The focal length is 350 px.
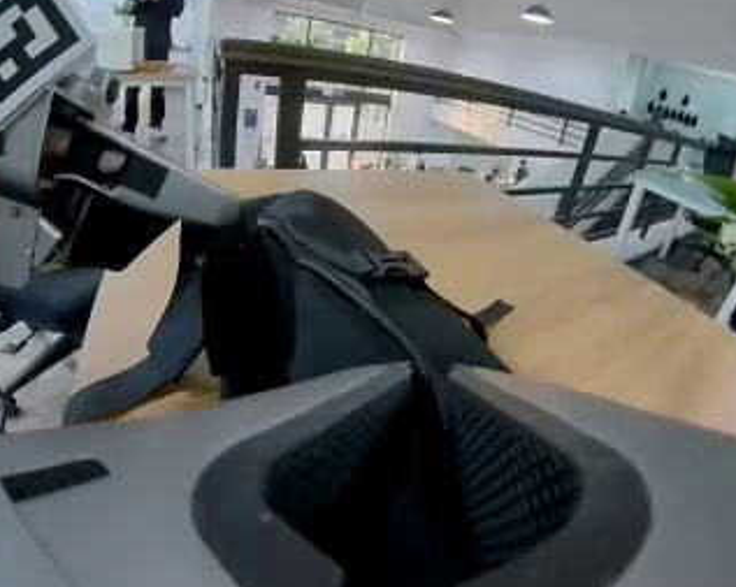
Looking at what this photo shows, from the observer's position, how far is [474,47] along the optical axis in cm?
478.3

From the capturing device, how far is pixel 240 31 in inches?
191.84

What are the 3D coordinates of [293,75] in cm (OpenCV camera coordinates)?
(-19.2, -49.7, 71.6)

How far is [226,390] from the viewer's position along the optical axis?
27.1 centimetres

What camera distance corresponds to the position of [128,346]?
12.23 inches

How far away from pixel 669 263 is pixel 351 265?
9.988 feet

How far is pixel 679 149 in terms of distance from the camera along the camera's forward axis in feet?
5.874

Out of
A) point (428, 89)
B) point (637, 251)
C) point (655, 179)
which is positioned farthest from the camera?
point (637, 251)

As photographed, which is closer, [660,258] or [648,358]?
[648,358]

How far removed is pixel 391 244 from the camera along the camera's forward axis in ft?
1.729

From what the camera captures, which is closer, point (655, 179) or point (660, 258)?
point (655, 179)

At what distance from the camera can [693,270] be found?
2092mm

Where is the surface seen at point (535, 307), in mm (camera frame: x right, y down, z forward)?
(217, 26, 434)

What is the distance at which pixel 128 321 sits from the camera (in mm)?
337

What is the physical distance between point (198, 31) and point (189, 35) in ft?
0.510

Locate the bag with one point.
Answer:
(307, 288)

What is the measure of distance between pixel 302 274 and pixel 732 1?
6.312 metres

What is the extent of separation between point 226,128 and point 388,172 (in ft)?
1.333
